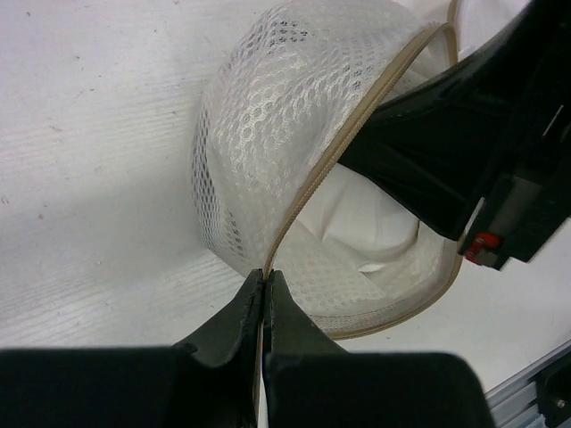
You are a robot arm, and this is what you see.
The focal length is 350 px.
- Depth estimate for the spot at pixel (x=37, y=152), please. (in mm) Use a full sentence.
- The camera sees the spot at pixel (x=37, y=152) at a depth of 186 millimetres.
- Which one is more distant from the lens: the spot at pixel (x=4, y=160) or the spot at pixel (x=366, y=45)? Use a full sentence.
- Out of the spot at pixel (x=4, y=160) and the spot at pixel (x=366, y=45), the one further from the camera is the spot at pixel (x=4, y=160).
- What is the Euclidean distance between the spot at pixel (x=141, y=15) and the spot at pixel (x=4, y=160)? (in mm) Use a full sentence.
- A string stretched from the spot at pixel (x=141, y=15) to the spot at pixel (x=4, y=160) would measure 109 millimetres.
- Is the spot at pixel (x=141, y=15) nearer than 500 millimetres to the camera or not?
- yep
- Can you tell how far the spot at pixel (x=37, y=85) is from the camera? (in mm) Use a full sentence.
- The spot at pixel (x=37, y=85) lies at roughly 182 millimetres from the camera.
